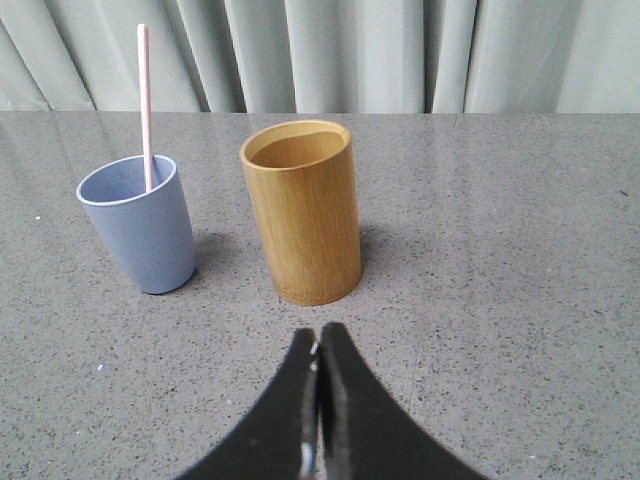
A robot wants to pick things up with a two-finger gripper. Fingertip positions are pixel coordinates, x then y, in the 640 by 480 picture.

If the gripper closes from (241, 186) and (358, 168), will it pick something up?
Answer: Yes

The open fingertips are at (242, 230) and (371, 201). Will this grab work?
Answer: No

